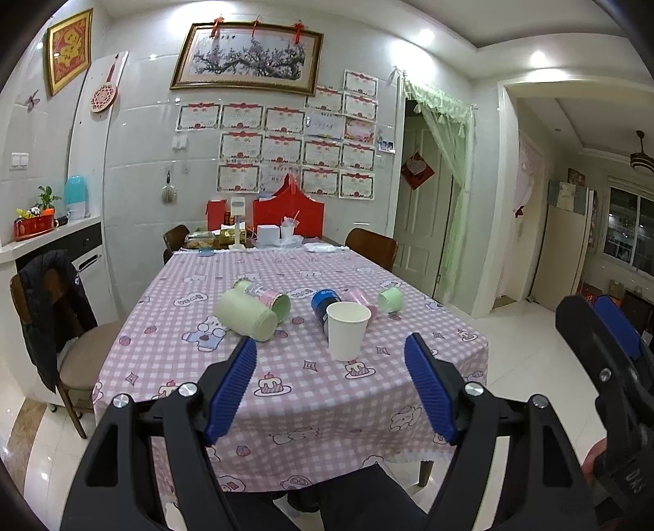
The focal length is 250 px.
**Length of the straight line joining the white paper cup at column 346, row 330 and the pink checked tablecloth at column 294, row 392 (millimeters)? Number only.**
126

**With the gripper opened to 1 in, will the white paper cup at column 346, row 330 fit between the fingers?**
No

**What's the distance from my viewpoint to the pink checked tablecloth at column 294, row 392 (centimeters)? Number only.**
33.6

